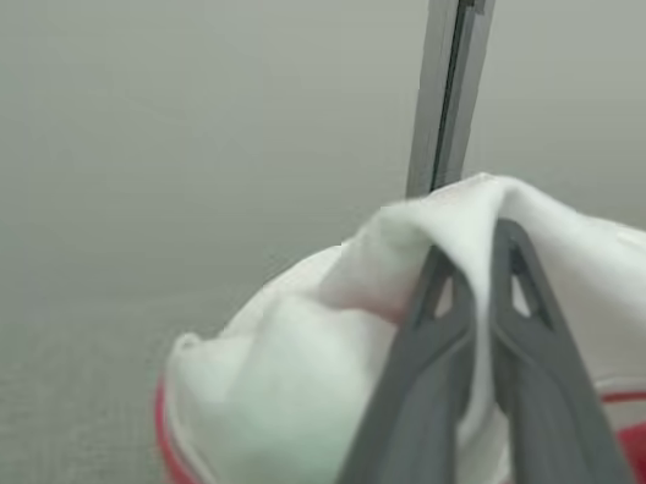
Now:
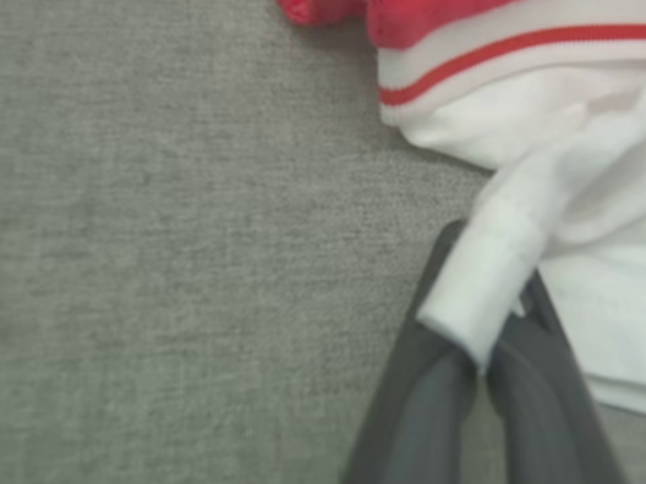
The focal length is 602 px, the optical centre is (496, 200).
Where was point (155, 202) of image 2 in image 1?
out of view
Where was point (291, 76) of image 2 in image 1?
out of view
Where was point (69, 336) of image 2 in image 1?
out of view
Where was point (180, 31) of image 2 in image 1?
out of view
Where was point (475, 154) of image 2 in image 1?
out of view
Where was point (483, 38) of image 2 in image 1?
out of view
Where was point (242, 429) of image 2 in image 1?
out of view
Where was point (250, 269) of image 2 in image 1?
out of view
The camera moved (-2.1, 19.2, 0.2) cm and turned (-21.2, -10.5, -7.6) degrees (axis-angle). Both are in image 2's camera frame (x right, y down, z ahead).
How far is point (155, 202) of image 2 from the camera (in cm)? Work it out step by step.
Match in image 1: out of view, so can't triangulate
Depth by eye ≈ 11.0 cm
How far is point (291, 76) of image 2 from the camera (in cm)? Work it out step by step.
Match in image 1: out of view, so can't triangulate
Depth by eye ≈ 13.1 cm
